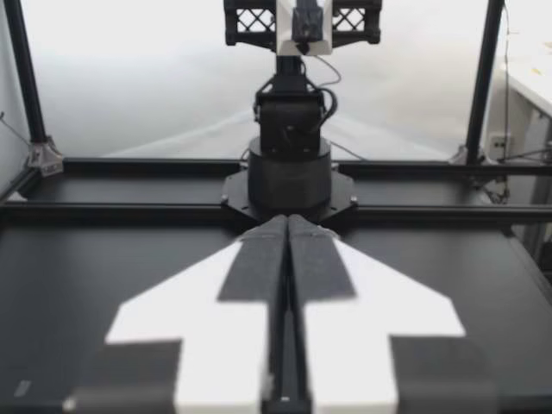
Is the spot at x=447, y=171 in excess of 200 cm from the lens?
no
